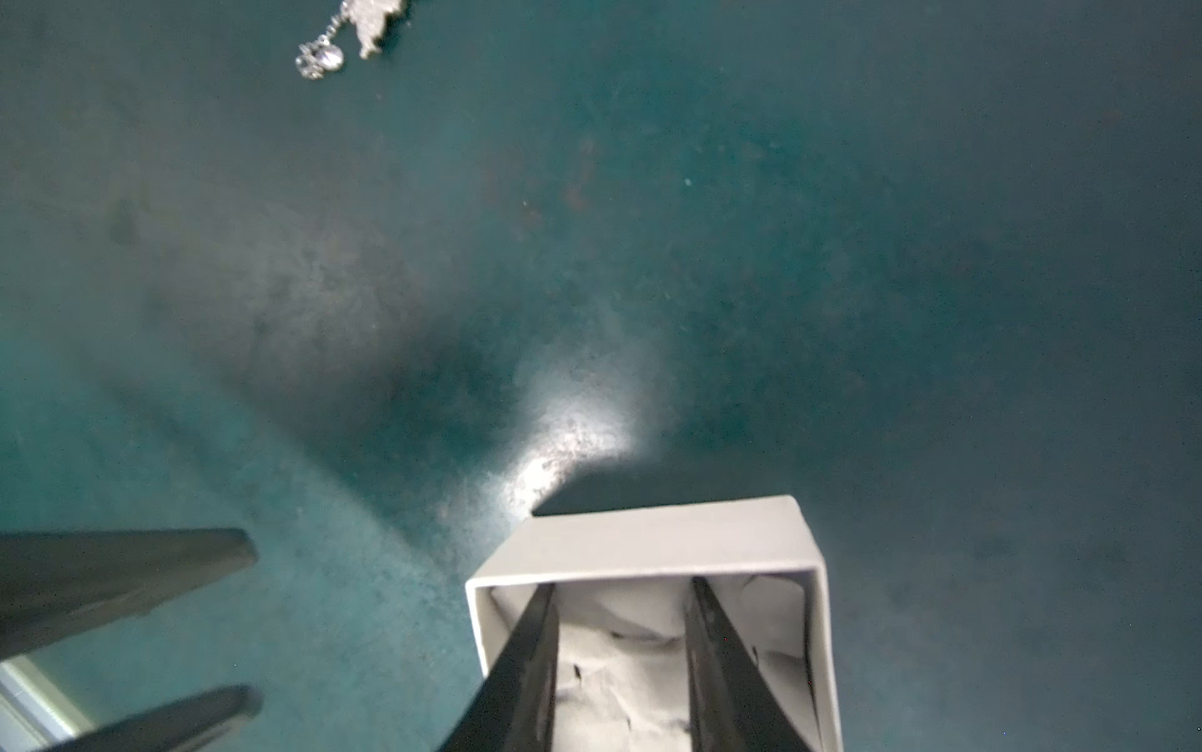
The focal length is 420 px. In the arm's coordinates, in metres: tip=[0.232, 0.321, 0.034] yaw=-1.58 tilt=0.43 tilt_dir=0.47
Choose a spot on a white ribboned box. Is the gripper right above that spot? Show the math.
White ribboned box: pixel (620, 562)
Where the gripper would land: (616, 603)
Error right in the picture: about 0.001 m
Error up in the picture: about 0.011 m
Picture right, in the arm's axes = (cos(yaw), sin(yaw)) = (cos(-1.58), sin(-1.58)) = (-0.009, -1.000)
Picture up, in the arm's axes = (-sin(yaw), cos(yaw)) = (1.000, -0.009)
Move = error right * picture right + error up * picture up = 0.001 * (-0.009, -1.000) + 0.011 * (1.000, -0.009) = (0.011, -0.001) m
Target = tip + move = (0.232, 0.321) + (0.011, -0.001) = (0.243, 0.320) m
Length of the move = sqrt(0.011^2 + (-0.001)^2) = 0.011 m
Lined up (within 0.02 m)? 0.011 < 0.02, so yes
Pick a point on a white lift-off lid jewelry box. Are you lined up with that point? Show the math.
White lift-off lid jewelry box: pixel (724, 541)
Where the gripper would land: (616, 603)
Error right in the picture: about 0.023 m
Error up in the picture: about 0.015 m
Picture right, in the arm's axes = (cos(yaw), sin(yaw)) = (cos(-1.58), sin(-1.58)) = (-0.009, -1.000)
Picture up, in the arm's axes = (-sin(yaw), cos(yaw)) = (1.000, -0.009)
Move = error right * picture right + error up * picture up = 0.023 * (-0.009, -1.000) + 0.015 * (1.000, -0.009) = (0.015, -0.023) m
Target = tip + move = (0.232, 0.321) + (0.015, -0.023) = (0.247, 0.298) m
Length of the move = sqrt(0.015^2 + (-0.023)^2) = 0.027 m
Lined up (within 0.02 m)? 0.027 >= 0.02, so no
